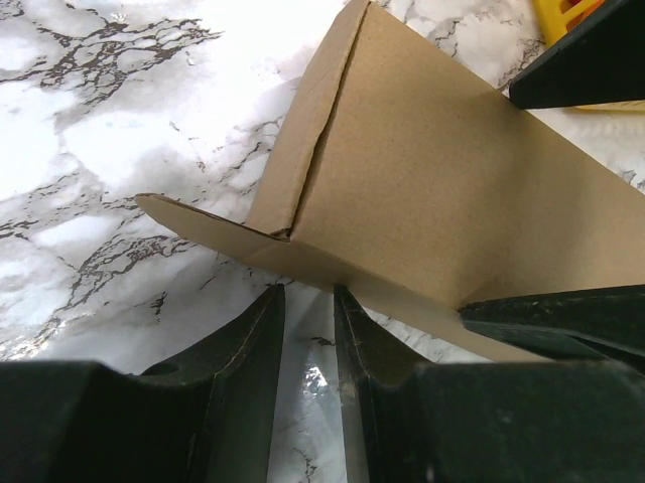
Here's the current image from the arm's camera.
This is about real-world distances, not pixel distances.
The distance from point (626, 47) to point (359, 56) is 8 cm.
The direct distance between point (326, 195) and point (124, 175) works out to 8 cm.
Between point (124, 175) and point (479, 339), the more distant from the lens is point (479, 339).
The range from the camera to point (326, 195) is 11 cm.
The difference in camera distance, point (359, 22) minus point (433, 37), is -10 cm.
